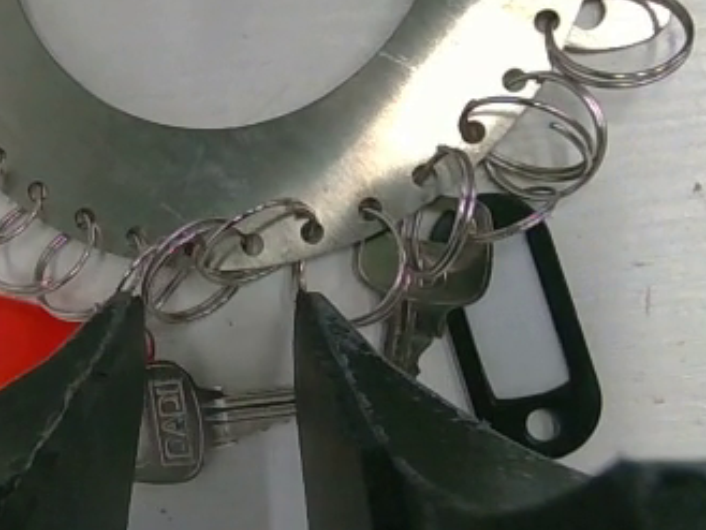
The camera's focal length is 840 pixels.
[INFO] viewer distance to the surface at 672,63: 155 mm
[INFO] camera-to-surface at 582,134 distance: 157 mm
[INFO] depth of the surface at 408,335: 160 mm
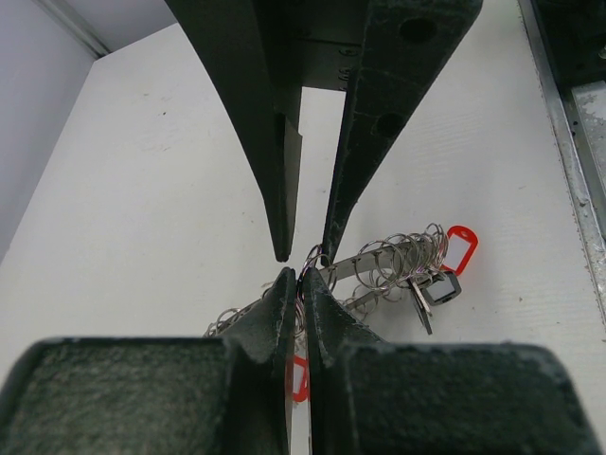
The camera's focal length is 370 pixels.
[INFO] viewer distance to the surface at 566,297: 228 mm
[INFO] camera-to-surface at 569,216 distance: 246 mm
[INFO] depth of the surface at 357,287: 282 mm
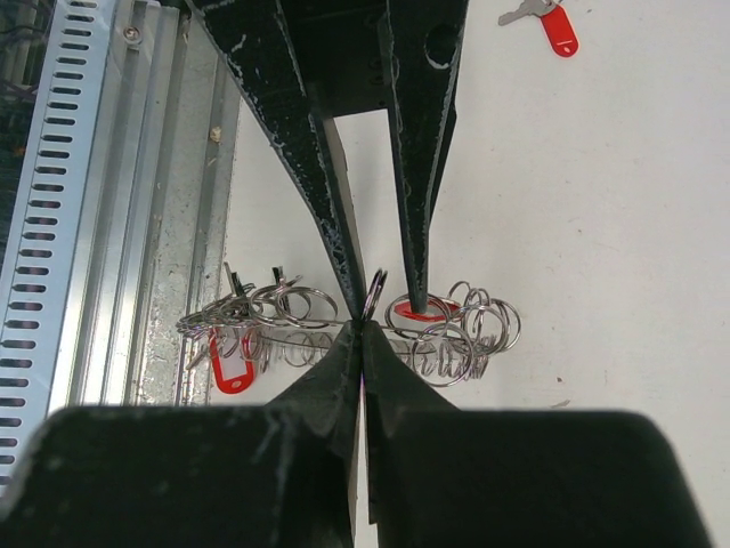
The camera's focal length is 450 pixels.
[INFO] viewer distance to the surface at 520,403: 298 mm
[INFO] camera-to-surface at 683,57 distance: 375 mm
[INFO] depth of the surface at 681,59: 374 mm
